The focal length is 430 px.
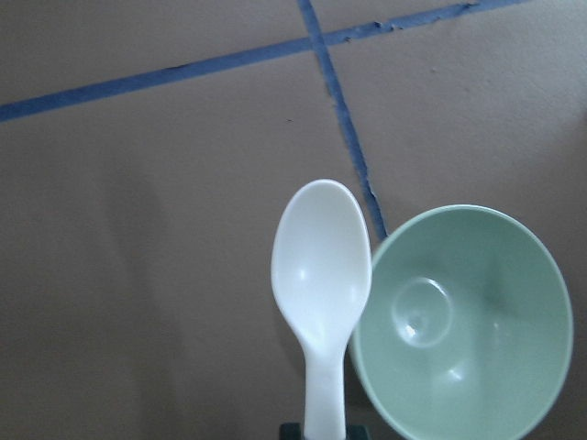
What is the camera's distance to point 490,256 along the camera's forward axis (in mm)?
269

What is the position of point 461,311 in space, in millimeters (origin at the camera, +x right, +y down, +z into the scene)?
(110, 58, 281)

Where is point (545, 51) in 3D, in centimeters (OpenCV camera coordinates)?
(20.2, -13.7, 34.1)

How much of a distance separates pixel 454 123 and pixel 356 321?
210 millimetres

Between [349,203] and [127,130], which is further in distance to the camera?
[127,130]

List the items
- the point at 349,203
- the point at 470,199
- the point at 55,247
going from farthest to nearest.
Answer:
1. the point at 470,199
2. the point at 55,247
3. the point at 349,203

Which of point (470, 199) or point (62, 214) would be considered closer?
point (62, 214)

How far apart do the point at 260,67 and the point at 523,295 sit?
22.5 centimetres

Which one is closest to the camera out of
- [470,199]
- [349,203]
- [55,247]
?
[349,203]

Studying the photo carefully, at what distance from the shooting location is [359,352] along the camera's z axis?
0.719ft

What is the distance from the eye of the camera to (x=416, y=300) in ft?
0.915

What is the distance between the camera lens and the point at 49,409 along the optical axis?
23.6 cm

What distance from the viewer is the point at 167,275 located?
25.9 centimetres

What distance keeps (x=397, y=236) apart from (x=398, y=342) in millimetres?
75

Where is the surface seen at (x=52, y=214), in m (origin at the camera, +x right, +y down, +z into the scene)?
(-0.141, -0.005, 0.249)

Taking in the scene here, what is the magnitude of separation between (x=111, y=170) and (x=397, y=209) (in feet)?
0.617

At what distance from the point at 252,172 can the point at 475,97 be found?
0.180 meters

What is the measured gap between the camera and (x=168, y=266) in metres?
0.260

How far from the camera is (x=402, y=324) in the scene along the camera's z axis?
0.274m

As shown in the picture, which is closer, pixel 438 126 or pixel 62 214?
pixel 62 214

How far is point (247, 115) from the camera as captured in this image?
28.2cm

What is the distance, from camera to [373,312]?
267mm

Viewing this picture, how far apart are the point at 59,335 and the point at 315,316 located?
16.6cm
